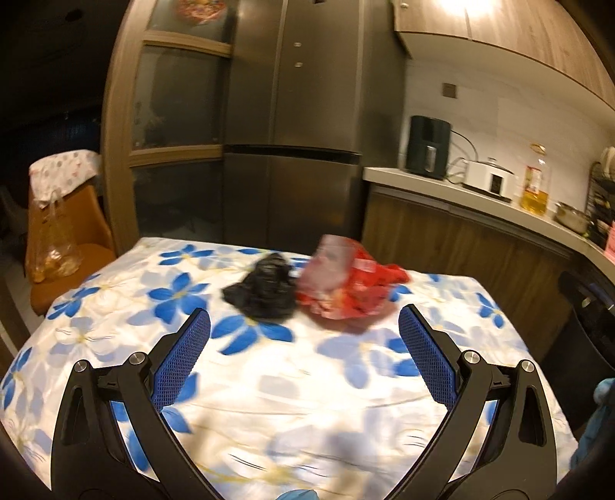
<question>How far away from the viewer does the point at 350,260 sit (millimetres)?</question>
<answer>246 millimetres</answer>
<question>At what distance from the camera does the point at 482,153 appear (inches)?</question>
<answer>36.8 inches</answer>
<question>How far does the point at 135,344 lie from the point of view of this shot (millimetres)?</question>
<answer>188 millimetres</answer>
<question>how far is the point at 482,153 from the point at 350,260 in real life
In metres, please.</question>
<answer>1.258 metres</answer>
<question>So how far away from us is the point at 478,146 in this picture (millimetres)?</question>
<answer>937 millimetres</answer>
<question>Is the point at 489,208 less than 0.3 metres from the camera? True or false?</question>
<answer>false</answer>
